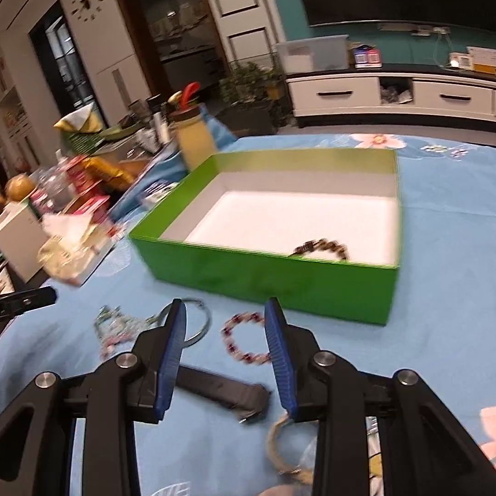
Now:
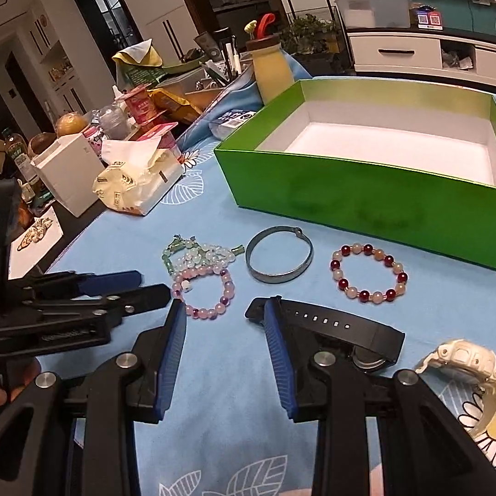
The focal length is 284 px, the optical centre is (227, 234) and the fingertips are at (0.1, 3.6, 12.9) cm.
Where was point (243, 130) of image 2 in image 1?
[155, 214]
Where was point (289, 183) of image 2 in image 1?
[192, 263]
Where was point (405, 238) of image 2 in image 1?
[292, 303]
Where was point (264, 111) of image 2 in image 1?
[178, 189]
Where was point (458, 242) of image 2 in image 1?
[337, 305]
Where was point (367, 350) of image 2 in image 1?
[240, 406]
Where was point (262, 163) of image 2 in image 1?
[164, 248]
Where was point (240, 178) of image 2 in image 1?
[153, 258]
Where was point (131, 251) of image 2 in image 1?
[68, 319]
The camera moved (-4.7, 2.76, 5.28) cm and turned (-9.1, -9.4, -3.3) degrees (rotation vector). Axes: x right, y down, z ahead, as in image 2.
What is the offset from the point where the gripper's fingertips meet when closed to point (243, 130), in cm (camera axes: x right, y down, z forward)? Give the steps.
Same point in image 1: (155, 214)
Lens distortion: too large to triangulate
Estimated depth ≈ 29.2 cm
Right of the camera ≈ 1.7 cm
Down from the camera ≈ -11.2 cm
From the fingertips = (right, down, depth) − fingertips = (1.7, -11.2, 29.2) − (0.1, 3.6, 12.9) = (1.6, -14.8, 16.3) cm
Between the fingers? no
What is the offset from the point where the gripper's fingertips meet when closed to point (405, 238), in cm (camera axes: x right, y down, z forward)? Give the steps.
Same point in image 1: (292, 303)
Lens distortion: too large to triangulate
Estimated depth ≈ 19.4 cm
Right of the camera ≈ 14.2 cm
Down from the camera ≈ 0.3 cm
From the fingertips = (right, down, depth) − fingertips = (14.2, 0.3, 19.4) − (0.1, 3.6, 12.9) = (14.1, -3.3, 6.5) cm
Between the fingers? no
